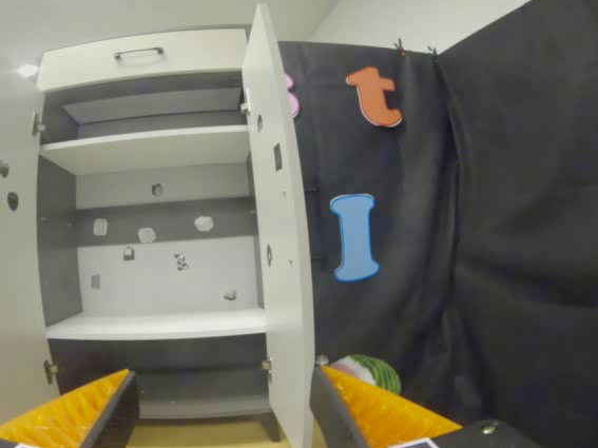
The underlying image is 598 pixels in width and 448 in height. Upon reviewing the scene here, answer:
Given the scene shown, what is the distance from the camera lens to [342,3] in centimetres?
179.9

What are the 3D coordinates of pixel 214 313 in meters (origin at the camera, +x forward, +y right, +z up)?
(0.797, -0.204, -0.255)

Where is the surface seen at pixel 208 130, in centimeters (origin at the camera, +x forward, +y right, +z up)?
(64.8, -17.8, 22.0)

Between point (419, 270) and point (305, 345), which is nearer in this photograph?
point (305, 345)

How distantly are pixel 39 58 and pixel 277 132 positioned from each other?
2.007 feet

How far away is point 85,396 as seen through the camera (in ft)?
0.320

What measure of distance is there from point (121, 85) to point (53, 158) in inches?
9.64

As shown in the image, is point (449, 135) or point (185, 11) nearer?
point (449, 135)

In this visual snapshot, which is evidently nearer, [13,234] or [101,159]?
[13,234]

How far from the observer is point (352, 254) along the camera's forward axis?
1075mm

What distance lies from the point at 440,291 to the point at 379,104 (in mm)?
779

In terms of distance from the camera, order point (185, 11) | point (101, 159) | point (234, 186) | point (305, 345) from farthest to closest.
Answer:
point (185, 11), point (234, 186), point (101, 159), point (305, 345)

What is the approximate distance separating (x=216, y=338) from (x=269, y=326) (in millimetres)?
360

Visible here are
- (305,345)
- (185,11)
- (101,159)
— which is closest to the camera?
(305,345)

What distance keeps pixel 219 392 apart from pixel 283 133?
2.285 ft

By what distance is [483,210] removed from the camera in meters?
1.060

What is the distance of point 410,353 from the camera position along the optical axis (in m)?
1.128

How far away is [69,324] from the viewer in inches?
22.73

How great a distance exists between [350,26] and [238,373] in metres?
2.126

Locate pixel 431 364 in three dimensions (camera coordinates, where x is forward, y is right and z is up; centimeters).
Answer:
(115.0, 54.9, -59.7)

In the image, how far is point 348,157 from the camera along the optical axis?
42.92 inches

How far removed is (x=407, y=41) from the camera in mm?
1365

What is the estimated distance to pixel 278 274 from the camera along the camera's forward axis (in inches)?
20.55
